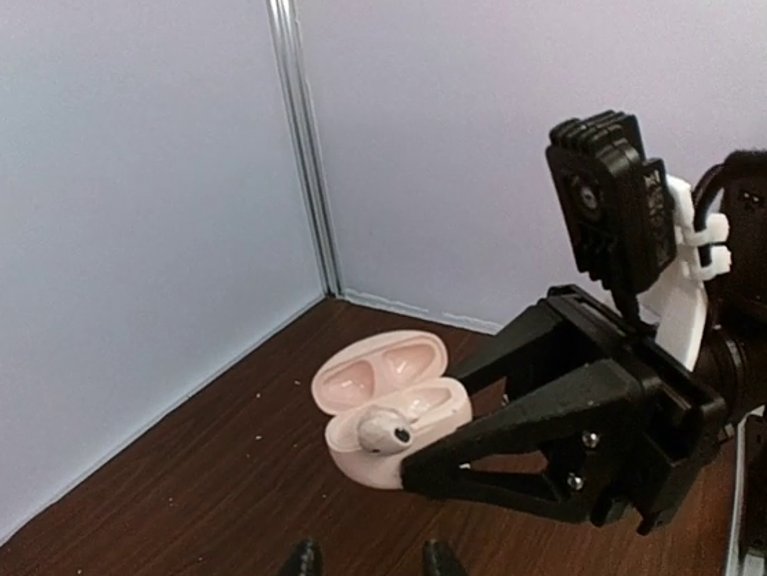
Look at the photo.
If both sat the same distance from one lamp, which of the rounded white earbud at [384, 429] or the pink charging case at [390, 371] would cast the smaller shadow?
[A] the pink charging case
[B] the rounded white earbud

B

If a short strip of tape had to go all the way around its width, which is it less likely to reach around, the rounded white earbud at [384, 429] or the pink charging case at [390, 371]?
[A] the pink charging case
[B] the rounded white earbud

A

